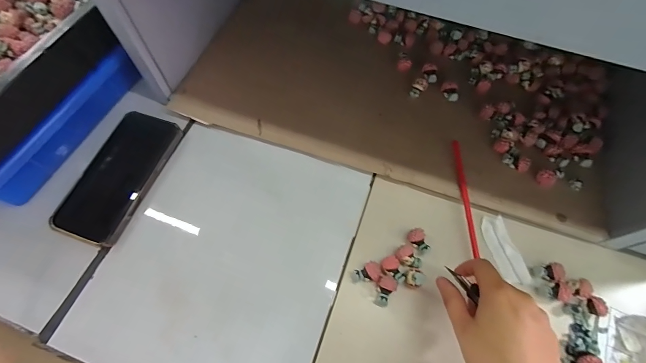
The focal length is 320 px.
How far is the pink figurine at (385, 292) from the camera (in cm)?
33.3
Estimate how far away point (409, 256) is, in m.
0.337
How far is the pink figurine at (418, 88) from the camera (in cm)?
42.9
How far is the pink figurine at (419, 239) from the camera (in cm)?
35.5
